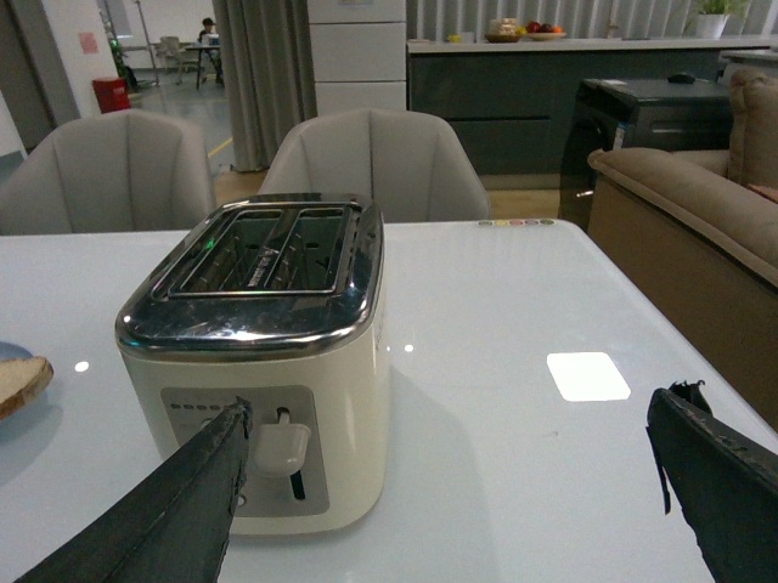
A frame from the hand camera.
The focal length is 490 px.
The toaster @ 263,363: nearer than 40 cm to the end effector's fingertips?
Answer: Yep
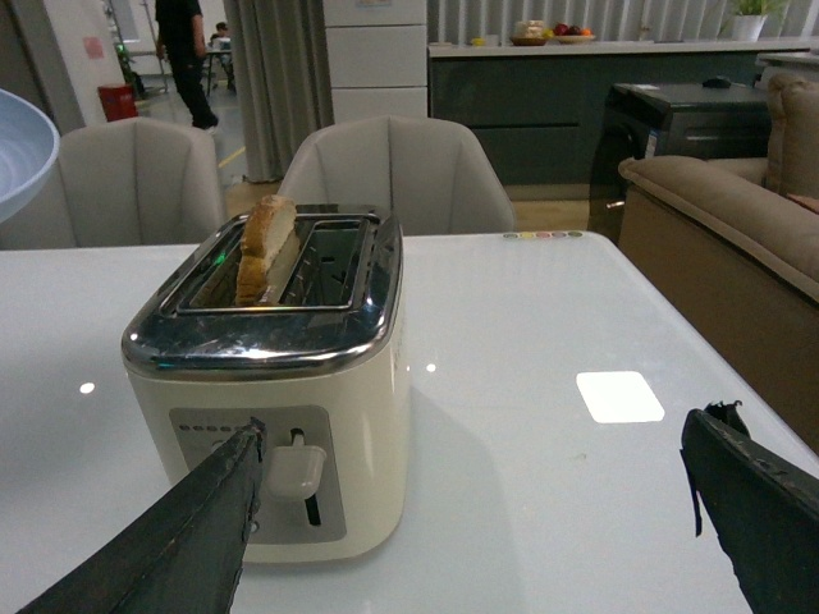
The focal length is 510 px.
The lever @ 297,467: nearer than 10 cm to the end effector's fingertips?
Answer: Nope
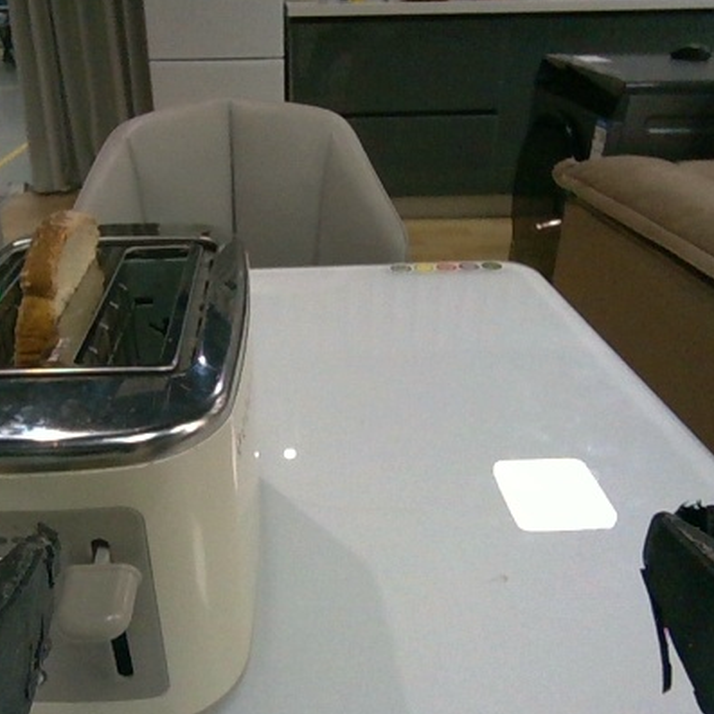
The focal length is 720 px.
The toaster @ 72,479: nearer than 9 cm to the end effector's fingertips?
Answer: Nope
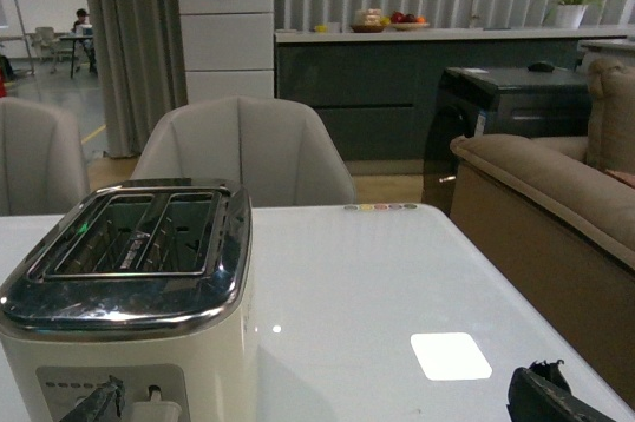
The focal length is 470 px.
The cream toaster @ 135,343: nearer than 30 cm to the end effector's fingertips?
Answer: Yep
